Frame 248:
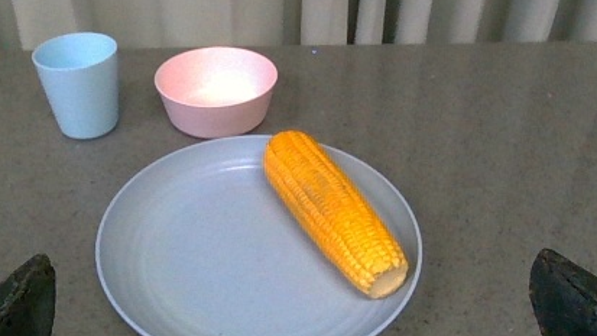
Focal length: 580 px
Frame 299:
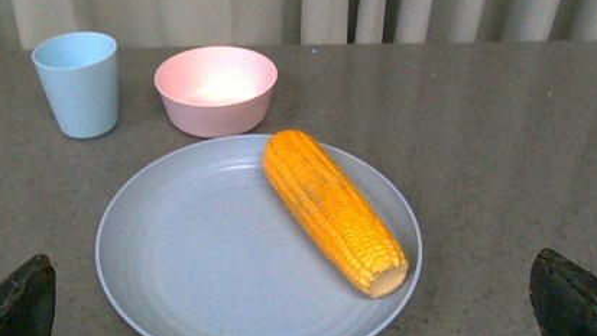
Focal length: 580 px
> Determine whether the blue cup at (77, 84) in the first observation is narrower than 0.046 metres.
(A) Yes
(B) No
(B)
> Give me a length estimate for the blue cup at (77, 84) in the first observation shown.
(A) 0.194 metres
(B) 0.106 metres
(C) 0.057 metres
(B)
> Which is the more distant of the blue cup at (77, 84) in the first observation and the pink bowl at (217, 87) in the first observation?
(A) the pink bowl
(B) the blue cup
(A)
